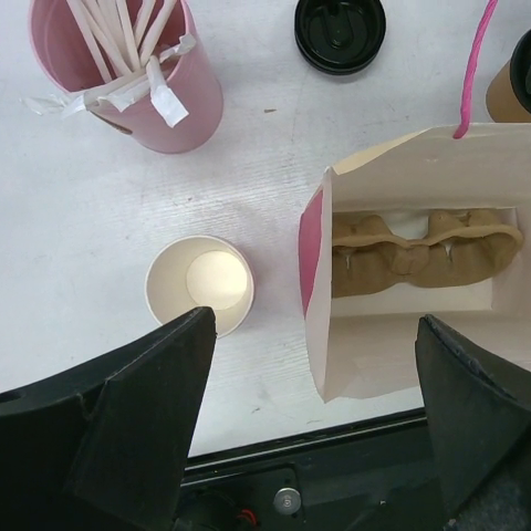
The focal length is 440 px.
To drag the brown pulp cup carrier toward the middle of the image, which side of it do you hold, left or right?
left
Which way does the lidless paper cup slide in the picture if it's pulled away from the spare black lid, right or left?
left
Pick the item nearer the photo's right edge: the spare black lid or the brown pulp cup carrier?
the brown pulp cup carrier
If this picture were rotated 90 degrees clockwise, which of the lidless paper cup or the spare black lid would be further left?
the lidless paper cup
